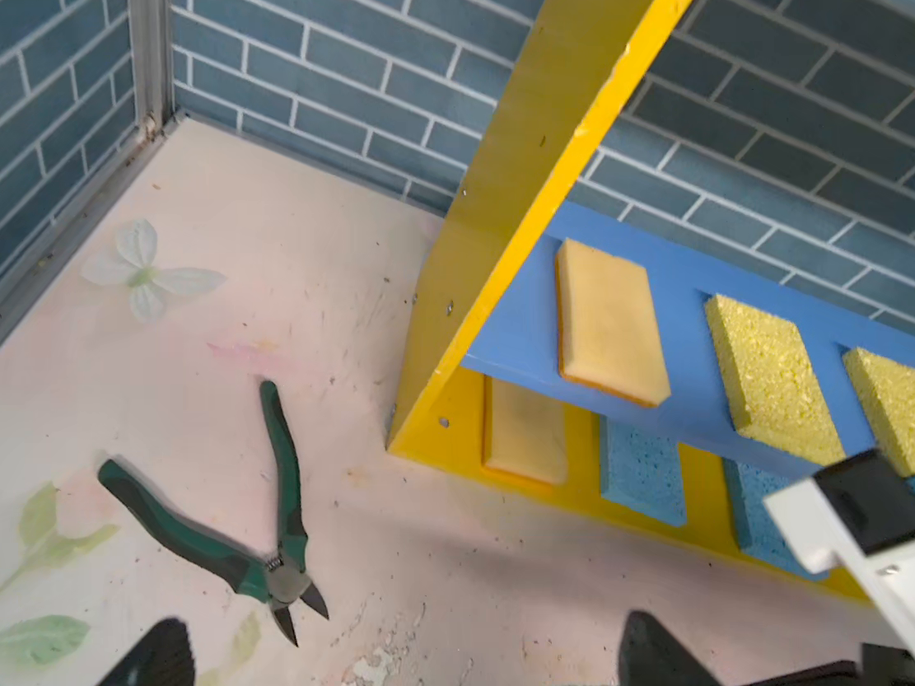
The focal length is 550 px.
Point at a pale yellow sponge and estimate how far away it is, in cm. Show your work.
Location: (768, 373)
Opposite edges: (737, 301), (795, 455)
Span in the image = √((795 − 737)² + (455 − 301)²) = 165 px
True span ≈ 12.1 cm
Depth = focal length × true span ÷ span in the image = 550 × 12.1 ÷ 165 = 40.3 cm
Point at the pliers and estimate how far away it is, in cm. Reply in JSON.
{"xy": [274, 579], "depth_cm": 37.2}
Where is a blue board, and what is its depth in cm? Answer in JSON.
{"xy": [515, 346], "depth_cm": 37.7}
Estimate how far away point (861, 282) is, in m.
0.66
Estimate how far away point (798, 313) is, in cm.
50.1
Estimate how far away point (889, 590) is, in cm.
18.9
